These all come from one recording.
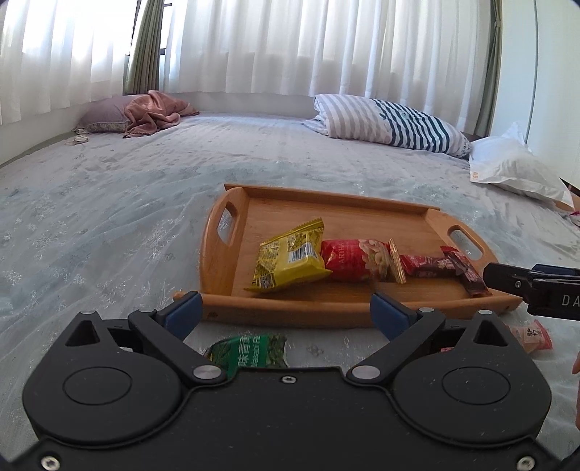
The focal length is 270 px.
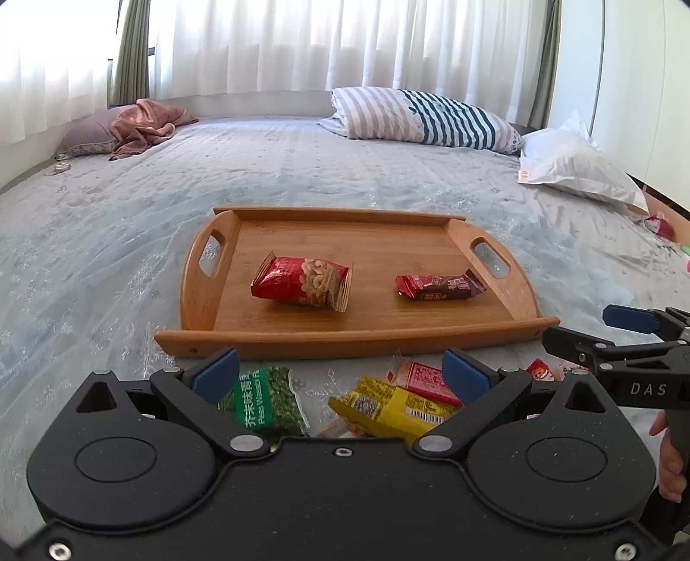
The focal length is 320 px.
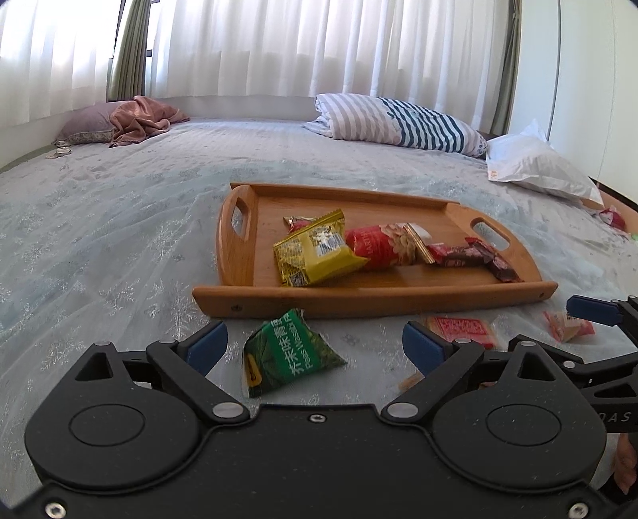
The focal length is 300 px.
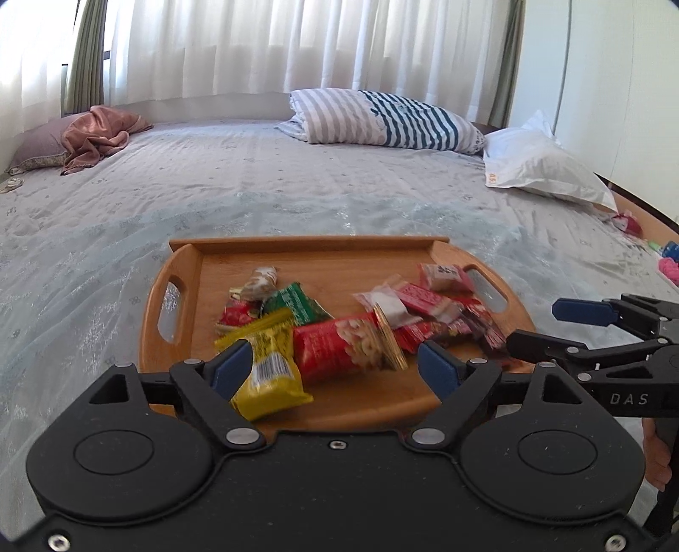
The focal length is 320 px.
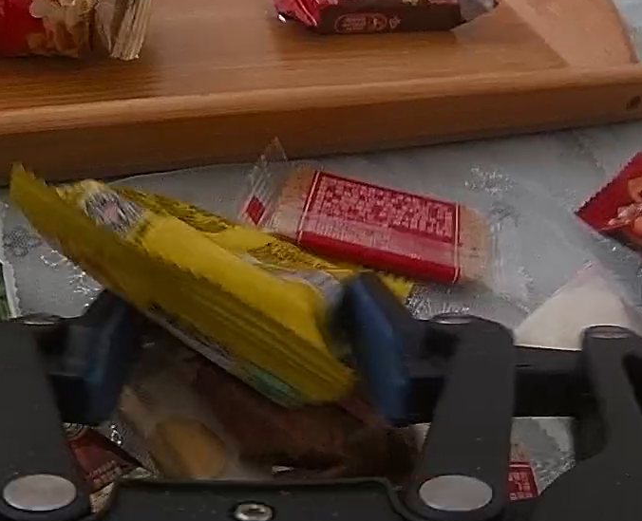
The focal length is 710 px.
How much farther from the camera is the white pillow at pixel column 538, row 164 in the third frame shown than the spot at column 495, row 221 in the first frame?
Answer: 14.7 in.
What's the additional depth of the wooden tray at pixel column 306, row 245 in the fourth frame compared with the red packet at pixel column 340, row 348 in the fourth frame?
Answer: Approximately 6.5 in.
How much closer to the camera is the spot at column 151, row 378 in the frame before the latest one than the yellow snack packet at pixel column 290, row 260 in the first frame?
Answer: 5.9 in.
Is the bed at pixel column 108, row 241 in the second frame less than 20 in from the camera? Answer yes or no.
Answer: Yes.
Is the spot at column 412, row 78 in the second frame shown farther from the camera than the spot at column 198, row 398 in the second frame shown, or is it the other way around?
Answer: The spot at column 412, row 78 in the second frame shown.
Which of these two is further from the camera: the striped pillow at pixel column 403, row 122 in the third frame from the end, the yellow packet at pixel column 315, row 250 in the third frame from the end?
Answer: The striped pillow.
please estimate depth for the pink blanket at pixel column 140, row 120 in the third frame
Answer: Approximately 33.8 in.
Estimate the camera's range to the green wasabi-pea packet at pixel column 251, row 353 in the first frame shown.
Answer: Approximately 6.4 in.
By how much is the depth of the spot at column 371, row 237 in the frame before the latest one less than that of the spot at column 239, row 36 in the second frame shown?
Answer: 32.3 in.
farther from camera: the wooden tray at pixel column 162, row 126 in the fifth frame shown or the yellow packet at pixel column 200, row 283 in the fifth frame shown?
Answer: The wooden tray.
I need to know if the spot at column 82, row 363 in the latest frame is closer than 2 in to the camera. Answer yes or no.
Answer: No.
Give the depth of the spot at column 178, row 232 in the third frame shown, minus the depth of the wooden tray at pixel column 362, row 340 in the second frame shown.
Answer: 2.0 in.
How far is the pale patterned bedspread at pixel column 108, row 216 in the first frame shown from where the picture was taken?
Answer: Approximately 12.1 in.
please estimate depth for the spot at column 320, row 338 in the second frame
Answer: Approximately 9.4 in.
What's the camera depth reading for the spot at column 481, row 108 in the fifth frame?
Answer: Approximately 9.4 in.
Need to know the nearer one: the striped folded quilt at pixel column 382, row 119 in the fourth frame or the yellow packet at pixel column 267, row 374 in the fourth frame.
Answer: The yellow packet.
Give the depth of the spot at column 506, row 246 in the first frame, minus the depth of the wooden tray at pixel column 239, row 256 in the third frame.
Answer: 4.6 in.
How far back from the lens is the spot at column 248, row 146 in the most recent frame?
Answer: Approximately 8.6 in.
